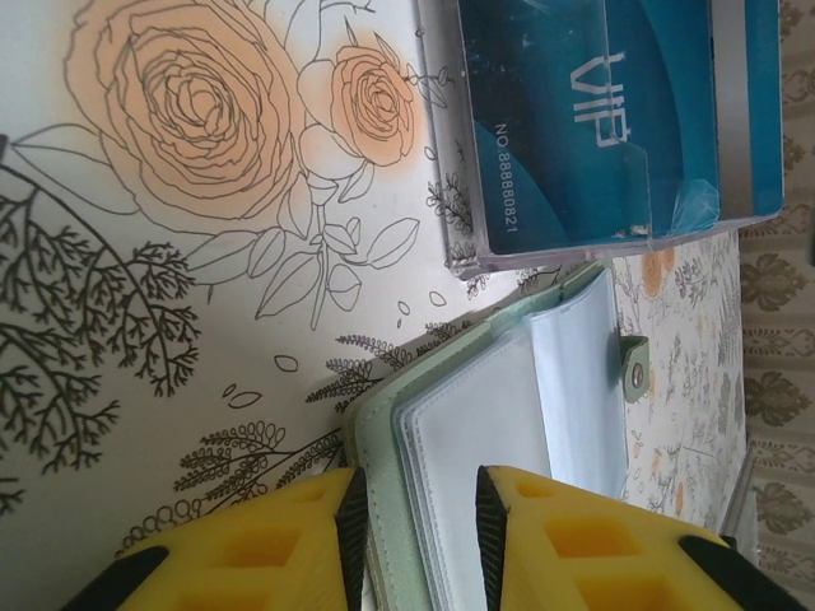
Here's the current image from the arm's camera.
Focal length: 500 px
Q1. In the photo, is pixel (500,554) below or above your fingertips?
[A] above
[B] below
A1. [B] below

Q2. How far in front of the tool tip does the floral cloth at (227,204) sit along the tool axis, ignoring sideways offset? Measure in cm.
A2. 1.4 cm

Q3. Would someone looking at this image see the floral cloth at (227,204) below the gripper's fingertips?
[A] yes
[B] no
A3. [B] no

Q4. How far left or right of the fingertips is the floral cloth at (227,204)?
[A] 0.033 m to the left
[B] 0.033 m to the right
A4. [A] 0.033 m to the left

